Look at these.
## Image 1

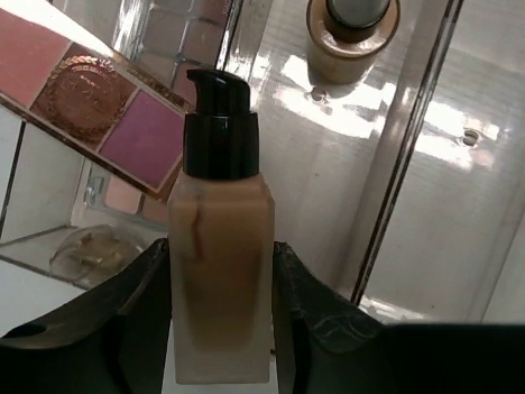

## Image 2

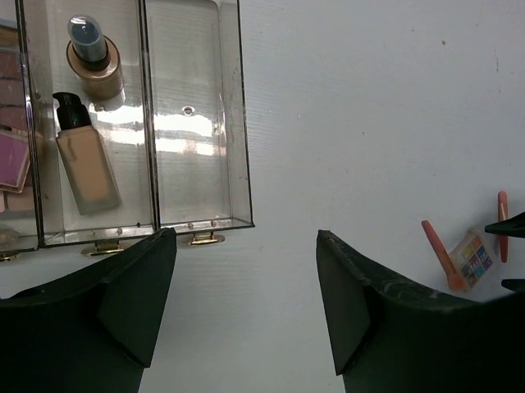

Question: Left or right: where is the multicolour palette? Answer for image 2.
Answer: right

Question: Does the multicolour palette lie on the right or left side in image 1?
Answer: left

